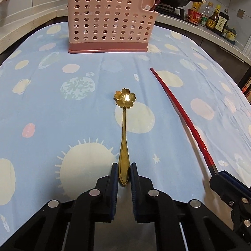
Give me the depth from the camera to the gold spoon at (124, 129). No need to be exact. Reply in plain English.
Close to 15 cm.
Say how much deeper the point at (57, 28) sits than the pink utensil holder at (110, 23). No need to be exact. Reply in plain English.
It's 12 cm deeper.
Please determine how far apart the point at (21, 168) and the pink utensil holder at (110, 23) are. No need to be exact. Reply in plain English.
27 cm
